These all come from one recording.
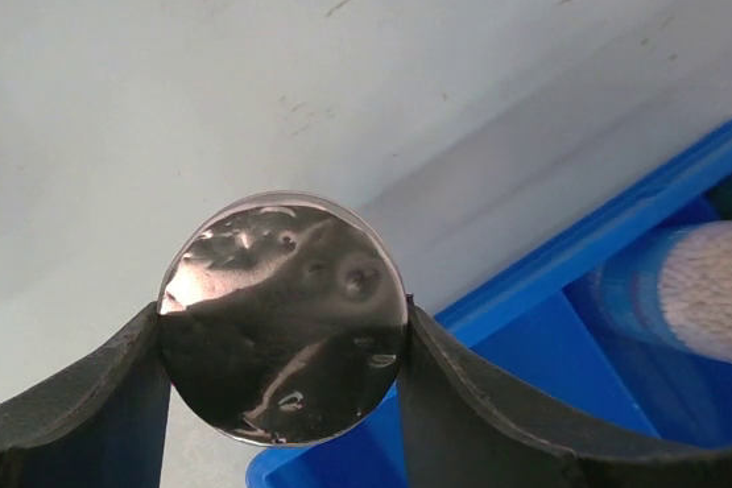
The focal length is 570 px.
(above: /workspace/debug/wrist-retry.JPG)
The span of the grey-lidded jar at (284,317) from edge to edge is 5.6 cm.
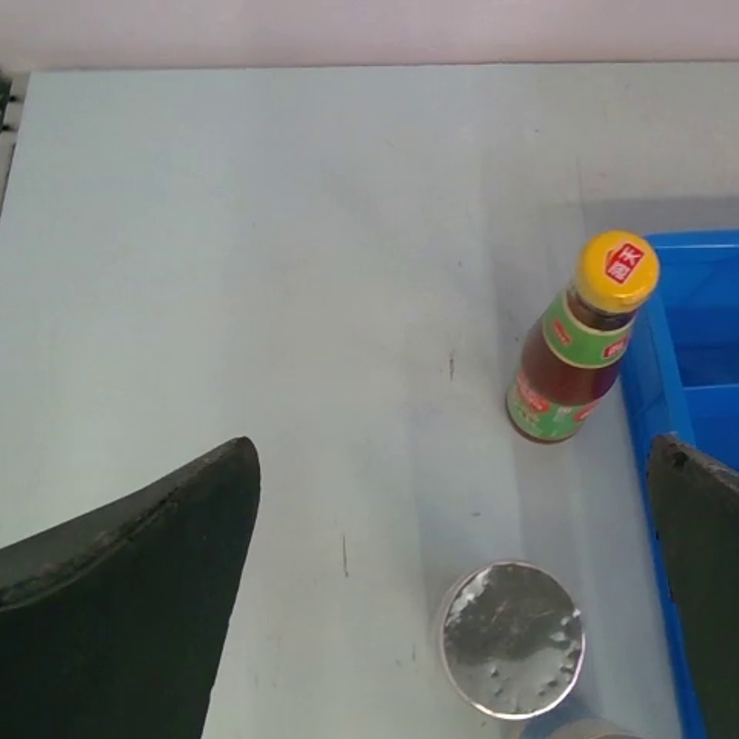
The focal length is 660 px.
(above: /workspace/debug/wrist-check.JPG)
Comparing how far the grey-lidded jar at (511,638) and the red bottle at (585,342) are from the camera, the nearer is the grey-lidded jar.
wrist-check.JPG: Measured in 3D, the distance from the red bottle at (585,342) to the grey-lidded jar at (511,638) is 13.0 cm.
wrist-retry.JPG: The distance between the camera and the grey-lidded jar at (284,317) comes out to 12.6 cm.
